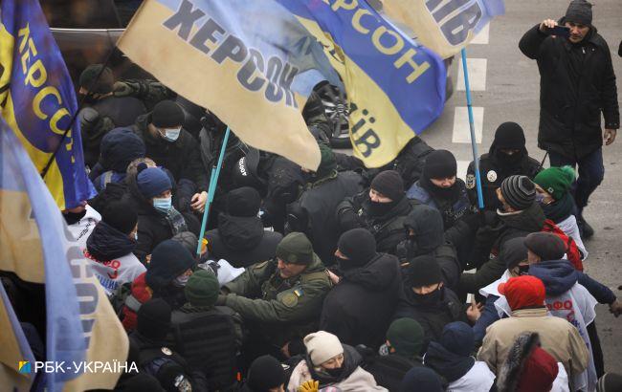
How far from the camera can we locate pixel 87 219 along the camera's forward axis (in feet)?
50.4

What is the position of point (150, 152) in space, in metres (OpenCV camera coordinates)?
(-1.37, -0.37, 18.17)

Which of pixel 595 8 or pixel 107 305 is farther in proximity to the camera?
pixel 595 8

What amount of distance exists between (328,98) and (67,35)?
412cm

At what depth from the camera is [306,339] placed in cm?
1302

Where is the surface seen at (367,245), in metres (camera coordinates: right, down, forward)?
(0.38, 0.33, 14.27)

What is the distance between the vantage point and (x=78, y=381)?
10.2 meters

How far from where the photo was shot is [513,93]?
27766 millimetres

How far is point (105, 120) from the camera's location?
1887cm

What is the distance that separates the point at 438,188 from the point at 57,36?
21.4ft

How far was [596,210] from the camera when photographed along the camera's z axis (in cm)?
2178

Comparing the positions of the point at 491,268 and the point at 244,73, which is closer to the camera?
the point at 244,73

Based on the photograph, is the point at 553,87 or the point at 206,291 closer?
the point at 206,291

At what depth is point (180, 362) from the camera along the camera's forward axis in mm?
12727

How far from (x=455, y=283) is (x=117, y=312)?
2.83m

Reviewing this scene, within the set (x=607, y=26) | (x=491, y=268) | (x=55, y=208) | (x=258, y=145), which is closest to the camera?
(x=55, y=208)

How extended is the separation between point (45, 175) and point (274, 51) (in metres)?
1.57

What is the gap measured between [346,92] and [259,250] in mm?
2755

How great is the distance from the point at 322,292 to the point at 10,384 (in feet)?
15.0

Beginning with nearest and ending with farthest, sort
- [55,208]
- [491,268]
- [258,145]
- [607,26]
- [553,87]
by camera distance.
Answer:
1. [55,208]
2. [258,145]
3. [491,268]
4. [553,87]
5. [607,26]

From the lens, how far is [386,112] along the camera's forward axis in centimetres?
1342

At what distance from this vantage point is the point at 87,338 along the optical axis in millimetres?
10305

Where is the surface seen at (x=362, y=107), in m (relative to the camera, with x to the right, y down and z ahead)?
(0.32, -0.56, 13.45)
